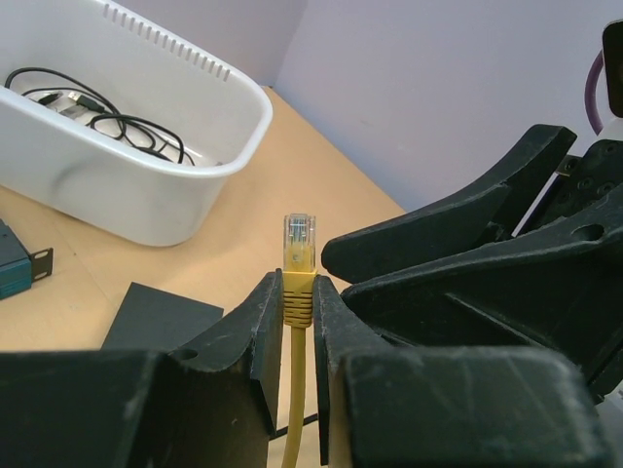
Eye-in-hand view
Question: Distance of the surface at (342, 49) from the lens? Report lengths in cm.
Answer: Close to 81.5 centimetres.

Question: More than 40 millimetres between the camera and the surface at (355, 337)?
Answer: yes

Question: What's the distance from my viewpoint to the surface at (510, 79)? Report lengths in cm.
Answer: Around 65.4 centimetres.

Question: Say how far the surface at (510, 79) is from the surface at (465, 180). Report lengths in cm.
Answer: ~19.2 centimetres

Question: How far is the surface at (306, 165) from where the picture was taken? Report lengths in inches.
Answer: About 29.5 inches from the camera.

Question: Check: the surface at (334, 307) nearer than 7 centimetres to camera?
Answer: no

